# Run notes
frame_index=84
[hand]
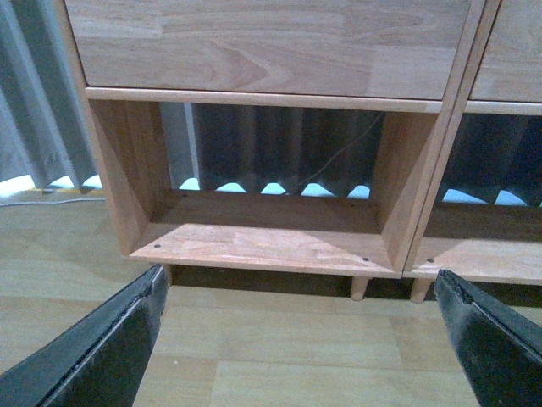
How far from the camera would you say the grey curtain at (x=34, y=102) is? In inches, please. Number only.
39
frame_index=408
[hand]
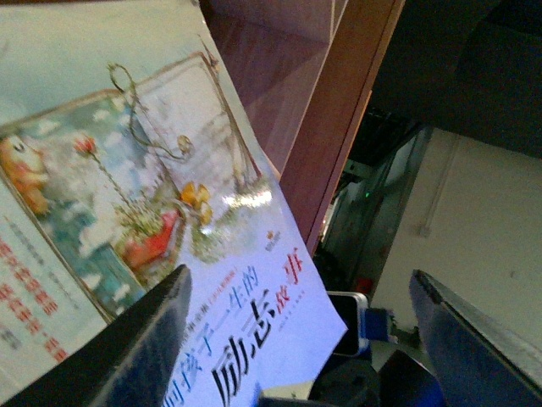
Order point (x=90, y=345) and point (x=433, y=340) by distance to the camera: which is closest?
point (x=90, y=345)
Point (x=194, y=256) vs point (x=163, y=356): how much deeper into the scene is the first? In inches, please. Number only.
3
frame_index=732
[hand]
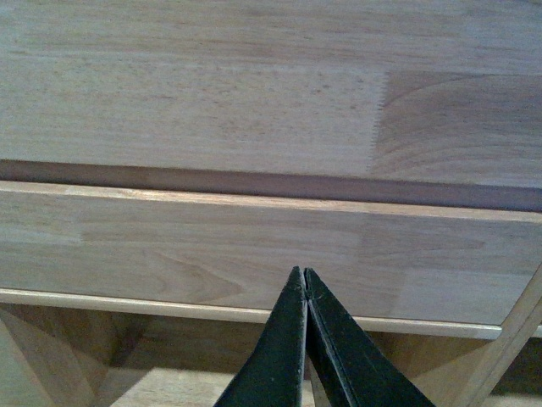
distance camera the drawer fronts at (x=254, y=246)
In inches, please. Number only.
12
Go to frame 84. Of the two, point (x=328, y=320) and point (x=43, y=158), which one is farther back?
point (x=43, y=158)
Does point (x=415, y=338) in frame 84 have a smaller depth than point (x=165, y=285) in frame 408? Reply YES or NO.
NO
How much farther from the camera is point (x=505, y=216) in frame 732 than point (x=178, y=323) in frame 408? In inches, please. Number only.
7
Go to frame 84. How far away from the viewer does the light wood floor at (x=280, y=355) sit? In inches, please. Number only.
27
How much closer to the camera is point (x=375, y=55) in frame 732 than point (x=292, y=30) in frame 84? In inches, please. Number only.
10
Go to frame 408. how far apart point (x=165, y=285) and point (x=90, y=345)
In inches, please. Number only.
1
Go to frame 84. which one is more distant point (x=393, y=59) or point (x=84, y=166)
point (x=84, y=166)
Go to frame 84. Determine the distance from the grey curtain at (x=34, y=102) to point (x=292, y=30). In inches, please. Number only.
35
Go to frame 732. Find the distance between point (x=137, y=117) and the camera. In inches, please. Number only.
10
